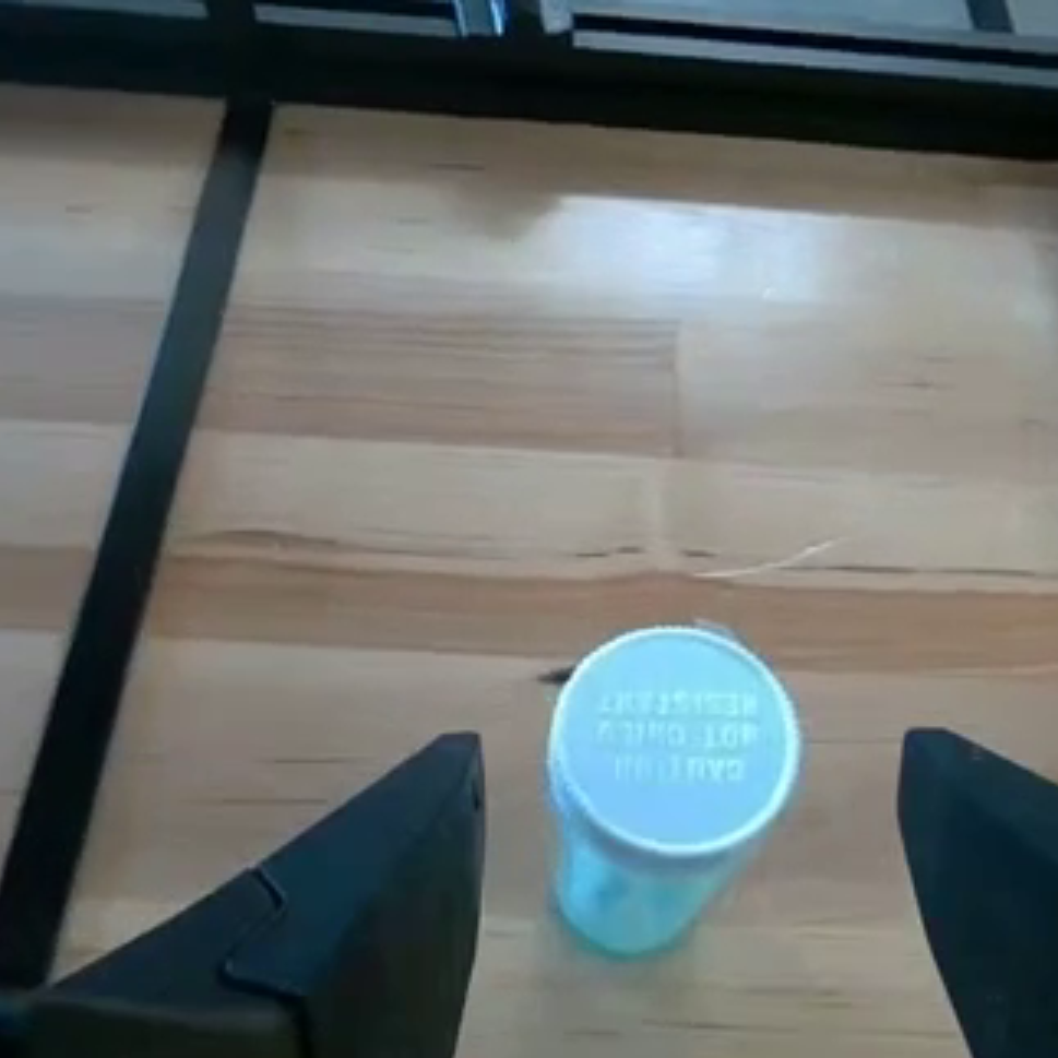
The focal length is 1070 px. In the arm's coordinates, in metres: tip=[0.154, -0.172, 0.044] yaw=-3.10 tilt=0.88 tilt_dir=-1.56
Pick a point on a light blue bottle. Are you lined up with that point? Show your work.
Light blue bottle: pixel (666, 791)
Where the gripper would land if it went straight down: (712, 776)
Error right in the image ≈ -0.004 m
Error up in the image ≈ -0.002 m
Image right, in the arm's axes = (cos(yaw), sin(yaw)) = (cos(-3.10), sin(-3.10)) = (-0.999, -0.042)
Image up, in the arm's axes = (-sin(yaw), cos(yaw)) = (0.042, -0.999)
Move = error right × image right + error up × image up = -0.004 × (-0.999, -0.042) + (-0.002) × (0.042, -0.999) = (0.004, 0.002) m
Goal = tip + move = (0.154, -0.172) + (0.004, 0.002) = (0.158, -0.170) m
Distance to move = √(0.004² + 0.002²) = 0.004 m
Lined up (within 0.02 m)? 0.004 < 0.02, so yes
